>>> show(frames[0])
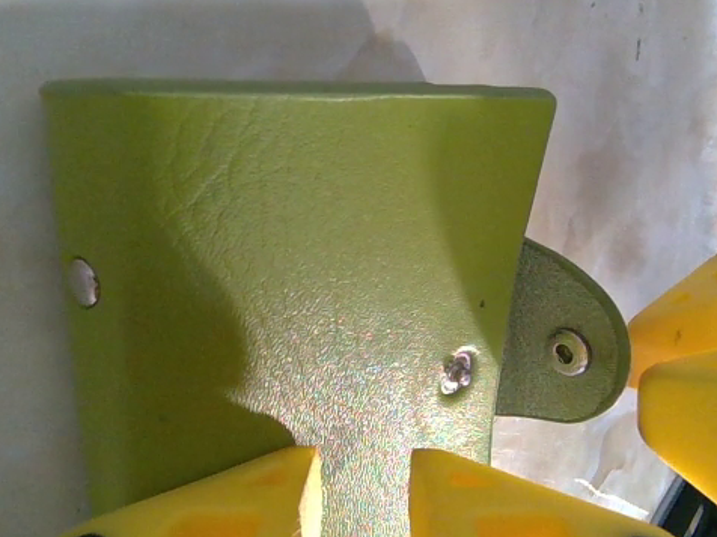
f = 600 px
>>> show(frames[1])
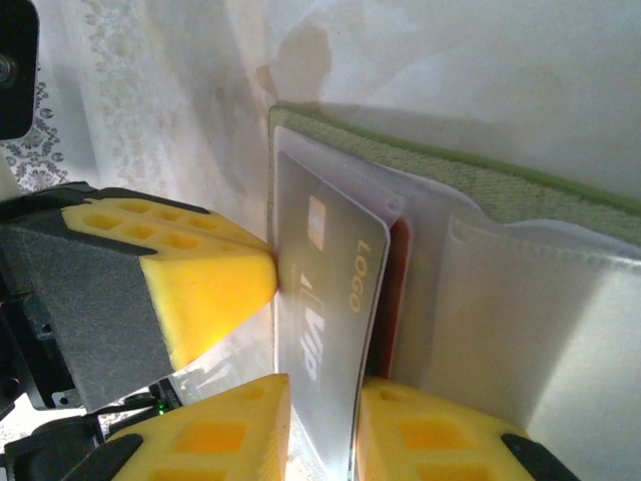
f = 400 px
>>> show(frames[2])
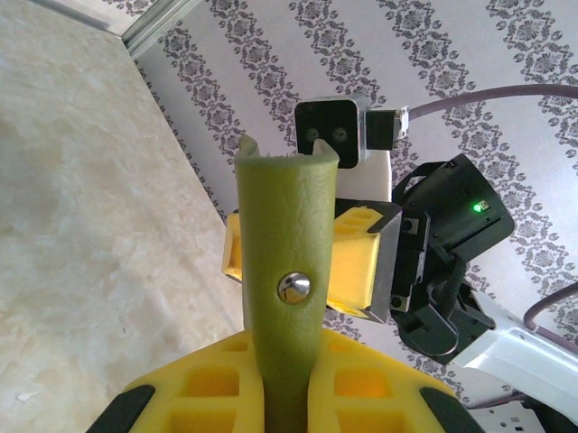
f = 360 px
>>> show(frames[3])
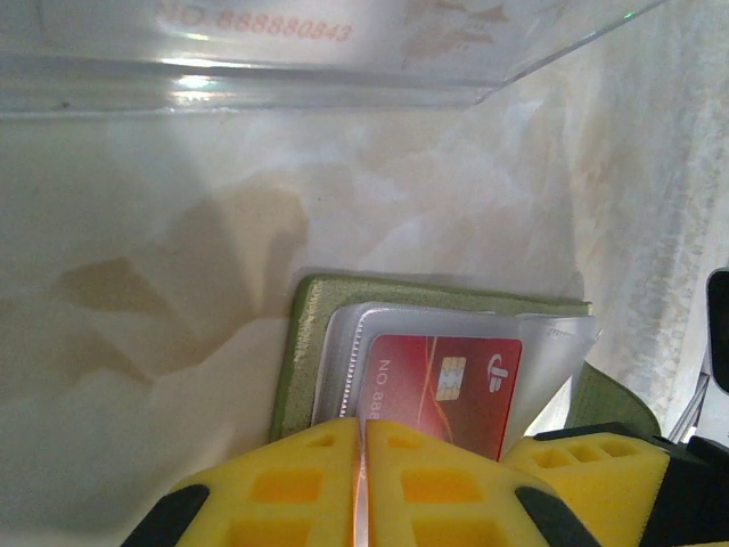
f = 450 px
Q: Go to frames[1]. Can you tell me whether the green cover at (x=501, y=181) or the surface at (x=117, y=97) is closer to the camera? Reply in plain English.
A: Measured from the camera, the closer of the green cover at (x=501, y=181) and the surface at (x=117, y=97) is the green cover at (x=501, y=181).
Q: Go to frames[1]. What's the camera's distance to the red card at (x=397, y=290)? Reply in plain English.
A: The distance from the camera to the red card at (x=397, y=290) is 0.088 m.
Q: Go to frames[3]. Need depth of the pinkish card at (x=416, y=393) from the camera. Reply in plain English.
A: The z-distance from the camera to the pinkish card at (x=416, y=393) is 0.102 m.
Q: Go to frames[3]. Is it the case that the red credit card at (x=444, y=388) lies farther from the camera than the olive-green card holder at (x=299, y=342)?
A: yes
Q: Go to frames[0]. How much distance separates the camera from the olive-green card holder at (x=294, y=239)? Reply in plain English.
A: The depth at the olive-green card holder at (x=294, y=239) is 0.079 m.
